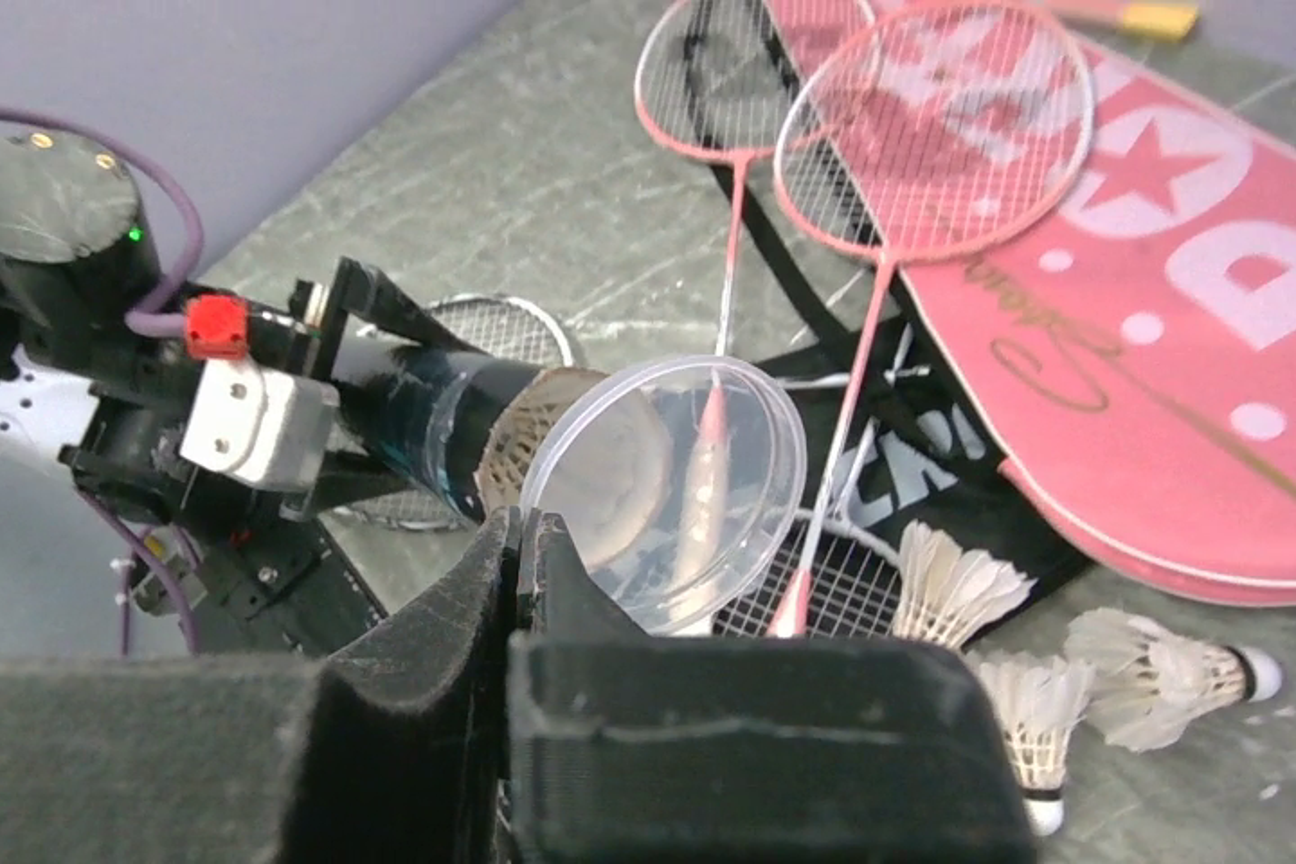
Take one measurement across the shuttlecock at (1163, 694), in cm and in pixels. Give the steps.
Physical size: about 5.5 cm
Edge pixels: (1148, 749), (1181, 635)
Size in pixels = sqrt((1181 - 1148)^2 + (749 - 635)^2) = 119 px
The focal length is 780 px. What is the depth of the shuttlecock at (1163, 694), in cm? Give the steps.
Depth = focal length * physical size / size in pixels = 780 * 5.5 / 119 = 36.1 cm
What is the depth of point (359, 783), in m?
0.041
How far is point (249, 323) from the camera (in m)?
0.272
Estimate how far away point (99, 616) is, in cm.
61.8
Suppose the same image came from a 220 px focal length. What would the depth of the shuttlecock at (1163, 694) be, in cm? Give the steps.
Depth = focal length * physical size / size in pixels = 220 * 5.5 / 119 = 10.2 cm
